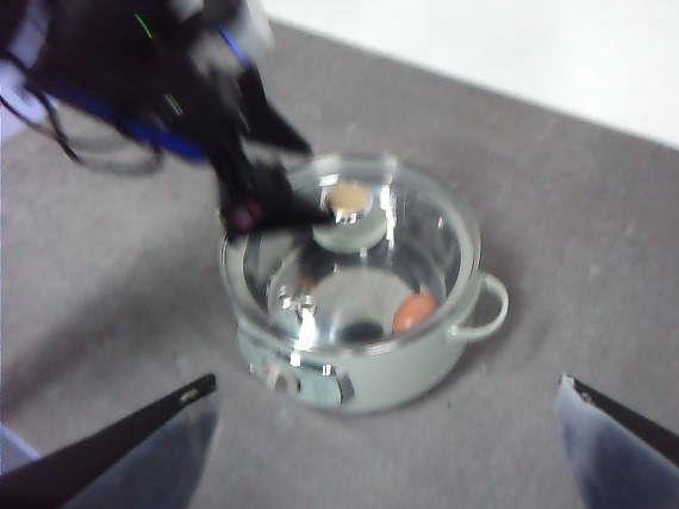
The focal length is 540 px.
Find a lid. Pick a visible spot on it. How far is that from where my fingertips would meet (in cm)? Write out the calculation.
Where the fingertips would meet: pixel (390, 387), depth ≈ 13.4 cm
Lid: pixel (374, 279), depth ≈ 60.2 cm
Forward = object depth - fingertip depth = 60.2 - 13.4 = 46.8 cm
Right of the fingertips ≈ -1.8 cm
Down from the fingertips ≈ -3.1 cm
Total distance = sqrt(forward^2 + right^2 + down^2) = sqrt(46.8^2 + (-1.8)^2 + (-3.1)^2) = 46.9 cm
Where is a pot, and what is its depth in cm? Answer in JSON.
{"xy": [353, 309], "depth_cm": 57.9}
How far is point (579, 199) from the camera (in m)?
0.72
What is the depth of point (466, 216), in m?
0.52
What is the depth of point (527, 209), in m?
0.71
